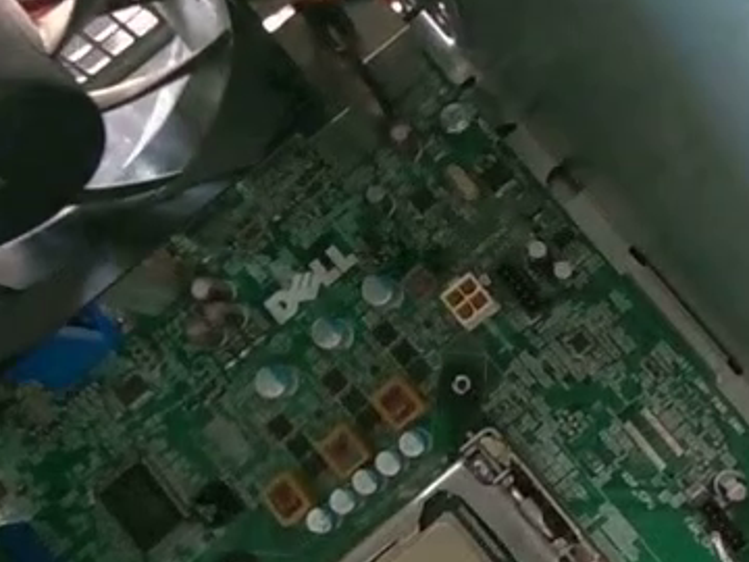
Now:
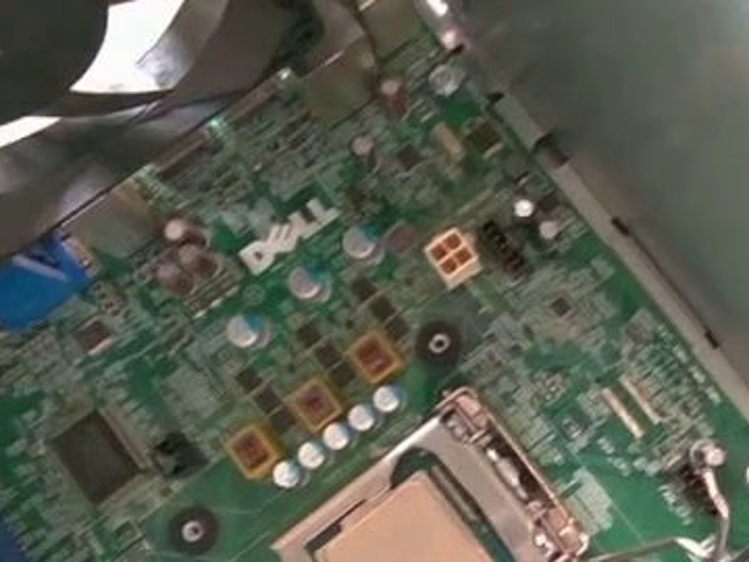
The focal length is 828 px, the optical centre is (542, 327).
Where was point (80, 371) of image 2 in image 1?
[121, 425]
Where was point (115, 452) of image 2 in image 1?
[159, 501]
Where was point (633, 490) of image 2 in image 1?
[658, 522]
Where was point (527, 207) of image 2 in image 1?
[540, 247]
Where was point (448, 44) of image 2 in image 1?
[458, 79]
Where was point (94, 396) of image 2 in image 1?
[137, 448]
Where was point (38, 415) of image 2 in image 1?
[86, 467]
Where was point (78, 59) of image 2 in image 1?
[81, 173]
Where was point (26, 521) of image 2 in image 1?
out of view
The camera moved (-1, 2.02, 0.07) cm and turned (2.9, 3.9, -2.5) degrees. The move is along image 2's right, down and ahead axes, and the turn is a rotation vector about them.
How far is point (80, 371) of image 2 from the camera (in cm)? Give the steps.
Match in image 1: (121, 425)
Lens distortion: small
With the camera's turn undone = (121, 425) rotated by (-2.9, -3.9, 2.5) degrees = (39, 452)
Shift in y = 452 - 371 = 81 px
Pixels from centre = 452 - 327 = 125 px
Depth = (focal length · move down - pixels from centre · move ahead) / shift = (828 · 2.02 - 125 · 0.07) / 81 = (1672.56 - 8.75) / 81 = 1663.81 / 81 = 20.5 cm
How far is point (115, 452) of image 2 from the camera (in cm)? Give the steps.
Match in image 1: (159, 501)
Lens distortion: small
With the camera's turn undone = (159, 501) rotated by (-2.9, -3.9, 2.5) degrees = (75, 533)
Shift in y = 533 - 452 = 81 px
Pixels from centre = 533 - 327 = 206 px
Depth = (focal length · move down - pixels from centre · move ahead) / shift = (828 · 2.02 - 206 · 0.07) / 81 = (1672.56 - 14.42) / 81 = 1658.14 / 81 = 20.5 cm
